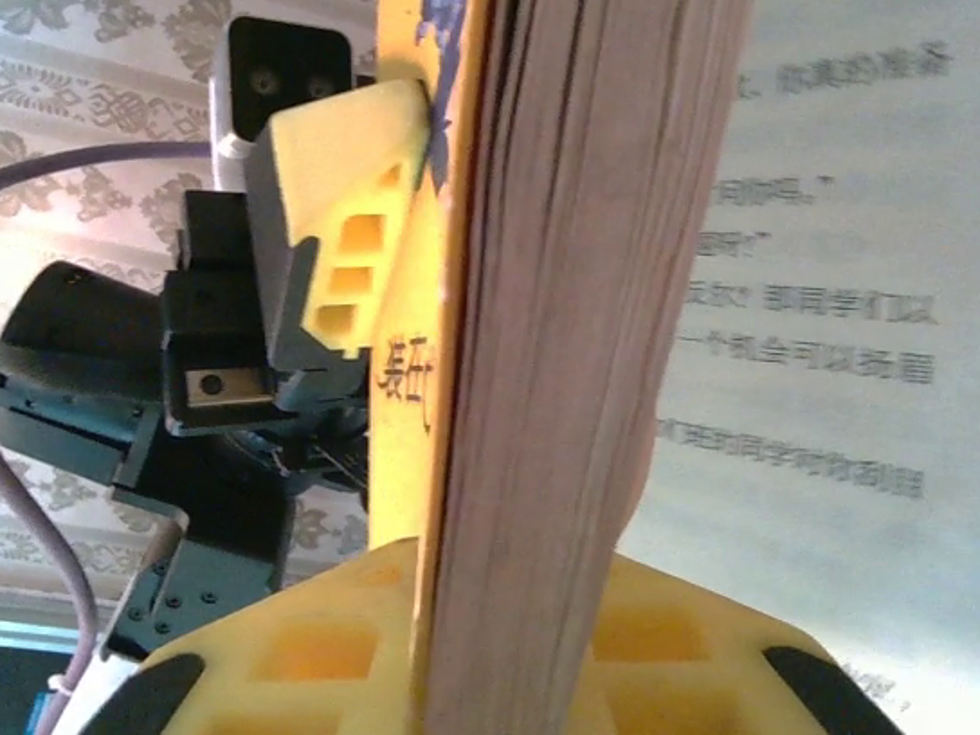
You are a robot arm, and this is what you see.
how far sideways is the page block at (611,231) from the tool tip
Round it. Use a full sentence.
Answer: Measured sideways from the fingers, the position of the page block at (611,231) is 0.01m right.
How far off is the page block at (611,231) from whoever took this picture? Round it. Use a full sentence.
Answer: The page block at (611,231) appears at a camera distance of 0.05m.
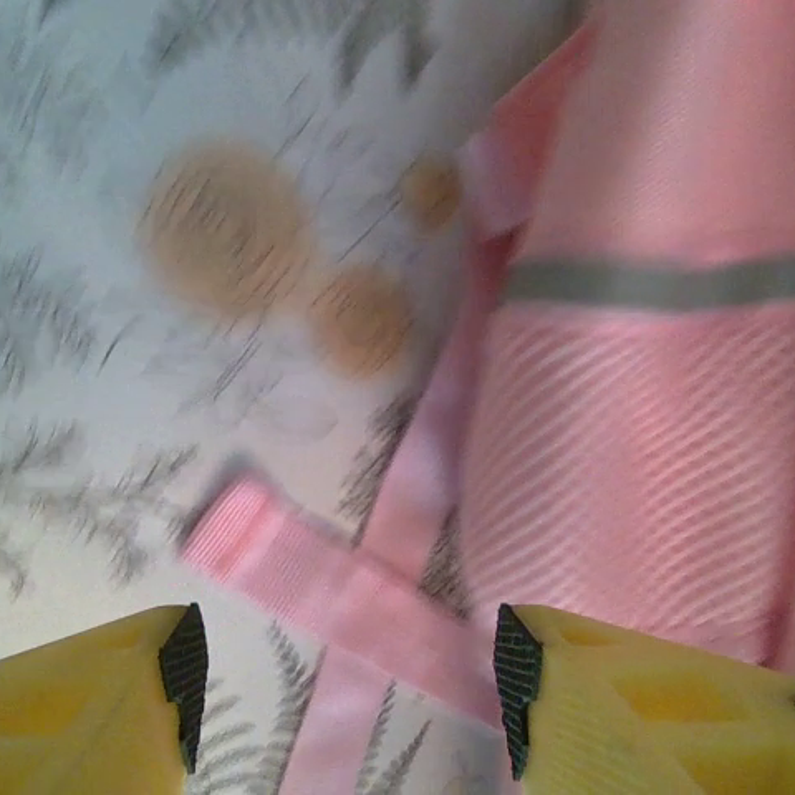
How far off is the pink strap at (303,572) from whoever took this picture? Round it. Use a full sentence.
Answer: The pink strap at (303,572) appears at a camera distance of 0.17m.
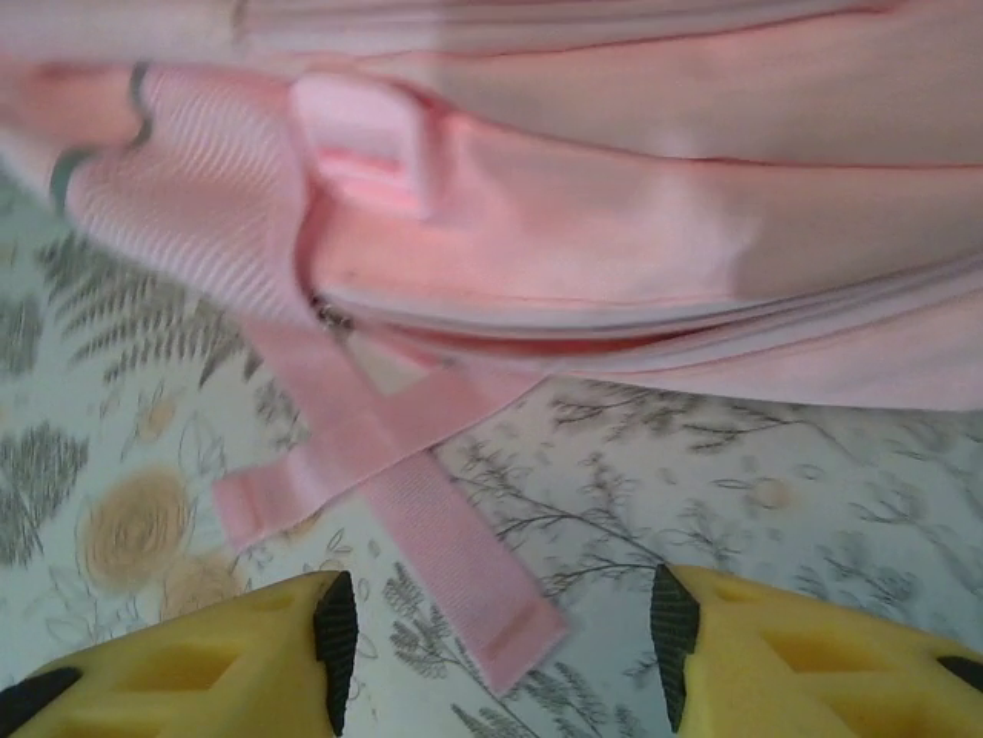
How far off is the pink webbing strap from whoever took this picture? Round it. Use a full sentence.
Answer: The pink webbing strap appears at a camera distance of 0.18m.
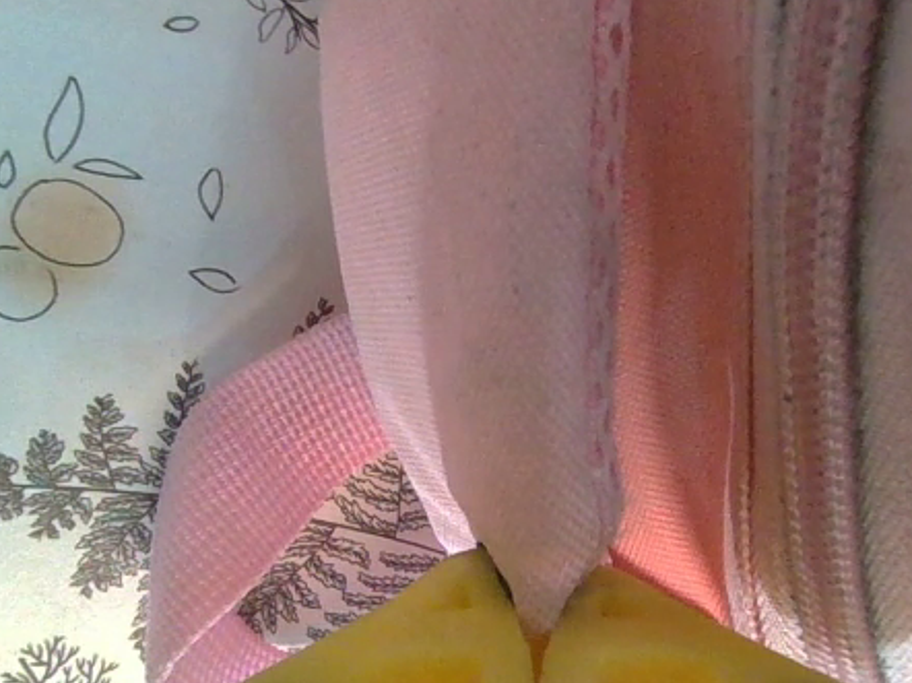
How far off is the pink strap at (246,477) from whoever took this picture? Round it. Use a full sentence.
Answer: The pink strap at (246,477) appears at a camera distance of 0.11m.
